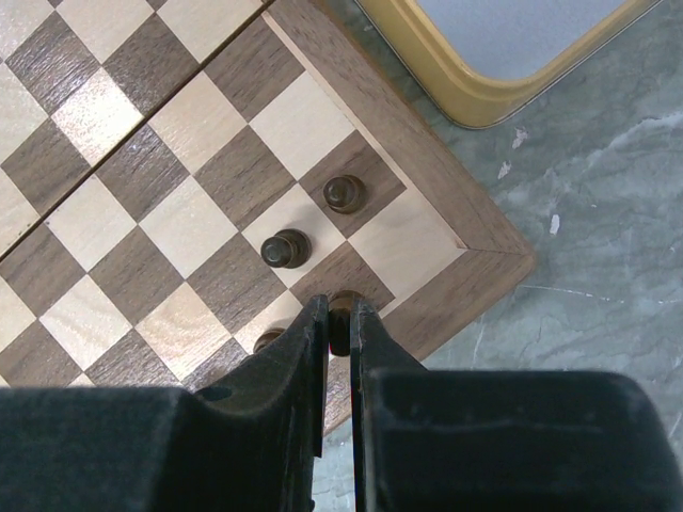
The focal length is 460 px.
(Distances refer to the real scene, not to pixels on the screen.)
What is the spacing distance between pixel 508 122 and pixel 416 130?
0.156 ft

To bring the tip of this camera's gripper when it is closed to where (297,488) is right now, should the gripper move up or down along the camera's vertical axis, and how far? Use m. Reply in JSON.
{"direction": "down", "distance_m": 0.024}

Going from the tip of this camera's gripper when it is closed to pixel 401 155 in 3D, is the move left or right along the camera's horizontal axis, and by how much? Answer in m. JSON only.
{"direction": "right", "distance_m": 0.022}

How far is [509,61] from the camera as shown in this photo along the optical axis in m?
0.138

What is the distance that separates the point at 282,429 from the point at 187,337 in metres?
0.134

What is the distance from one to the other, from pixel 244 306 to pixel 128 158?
0.076 meters

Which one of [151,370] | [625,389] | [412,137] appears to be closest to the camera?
[625,389]

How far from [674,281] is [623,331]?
0.098 ft

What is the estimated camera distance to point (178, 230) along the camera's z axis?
190 mm

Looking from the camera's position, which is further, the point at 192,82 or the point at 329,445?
the point at 329,445

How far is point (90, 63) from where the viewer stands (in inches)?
7.46

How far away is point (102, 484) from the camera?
31 millimetres

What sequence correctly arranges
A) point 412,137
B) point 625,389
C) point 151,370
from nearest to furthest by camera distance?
1. point 625,389
2. point 412,137
3. point 151,370

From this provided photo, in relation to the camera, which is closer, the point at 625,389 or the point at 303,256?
the point at 625,389

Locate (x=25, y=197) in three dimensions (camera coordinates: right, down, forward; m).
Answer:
(-0.132, -0.024, 0.197)

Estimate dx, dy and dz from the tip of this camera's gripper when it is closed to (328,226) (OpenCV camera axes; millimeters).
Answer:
(-6, -29, 33)

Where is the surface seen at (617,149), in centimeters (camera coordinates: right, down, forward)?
(11.6, -4.5, 18.9)

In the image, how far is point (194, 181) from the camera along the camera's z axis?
0.615 ft

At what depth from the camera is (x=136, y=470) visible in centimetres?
3.3

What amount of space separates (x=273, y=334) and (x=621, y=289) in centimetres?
14.8

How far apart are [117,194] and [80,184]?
0.017 m

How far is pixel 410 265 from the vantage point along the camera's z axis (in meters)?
0.179

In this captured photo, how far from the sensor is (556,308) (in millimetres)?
197

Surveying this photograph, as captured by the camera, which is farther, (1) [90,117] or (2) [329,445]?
(2) [329,445]

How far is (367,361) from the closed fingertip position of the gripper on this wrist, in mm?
57

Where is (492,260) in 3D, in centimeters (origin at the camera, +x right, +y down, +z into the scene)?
(5.8, 0.2, 17.5)

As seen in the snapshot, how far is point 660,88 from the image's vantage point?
185mm
